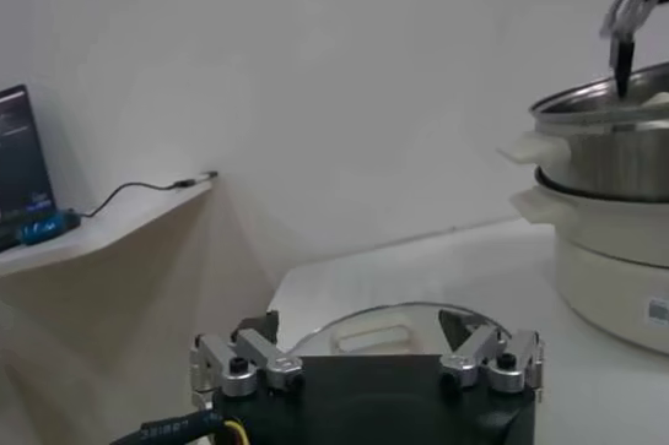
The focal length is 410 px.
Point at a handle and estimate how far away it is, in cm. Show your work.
Location: (540, 150)
Edges: (509, 144), (570, 156)
Span in the image = √((570 − 509)² + (156 − 144)²) = 62 px
Physical span ≈ 5.9 cm
Depth = focal length × physical span ÷ span in the image = 410 × 5.9 ÷ 62 = 39.0 cm
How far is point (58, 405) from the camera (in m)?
1.013
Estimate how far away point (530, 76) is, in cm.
66.7
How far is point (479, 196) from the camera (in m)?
0.739
